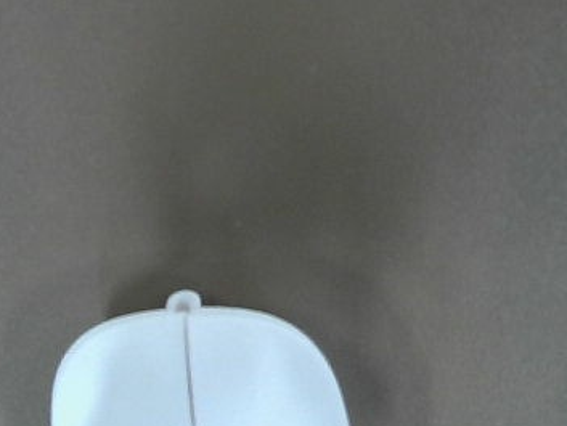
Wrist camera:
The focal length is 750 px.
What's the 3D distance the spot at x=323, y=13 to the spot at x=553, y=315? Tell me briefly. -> It comes to 3.1 inches.
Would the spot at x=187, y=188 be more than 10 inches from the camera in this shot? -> No.
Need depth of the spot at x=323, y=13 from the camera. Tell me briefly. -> Depth: 4.7 inches.
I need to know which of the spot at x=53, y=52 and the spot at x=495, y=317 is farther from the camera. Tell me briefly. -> It would be the spot at x=495, y=317.
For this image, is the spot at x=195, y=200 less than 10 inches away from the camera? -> Yes.
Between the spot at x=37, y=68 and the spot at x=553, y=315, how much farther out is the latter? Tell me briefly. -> Around 1.4 inches, I think.
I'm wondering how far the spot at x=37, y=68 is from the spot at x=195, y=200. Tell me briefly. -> Best guess: 1.5 inches.
